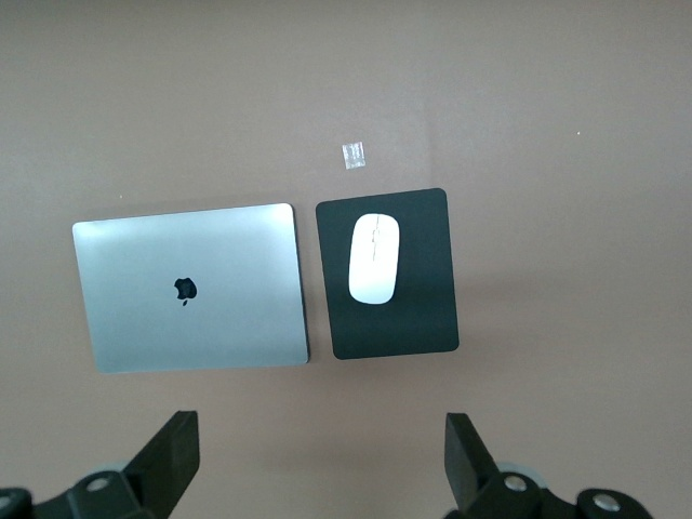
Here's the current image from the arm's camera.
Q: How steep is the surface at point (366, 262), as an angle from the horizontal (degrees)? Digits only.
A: 5
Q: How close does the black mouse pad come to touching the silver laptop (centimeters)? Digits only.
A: 2.7
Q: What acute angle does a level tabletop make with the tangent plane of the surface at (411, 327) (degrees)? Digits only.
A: 0
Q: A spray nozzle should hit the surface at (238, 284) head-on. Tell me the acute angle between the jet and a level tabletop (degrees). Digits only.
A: 90
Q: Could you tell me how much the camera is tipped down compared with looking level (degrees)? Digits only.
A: 80
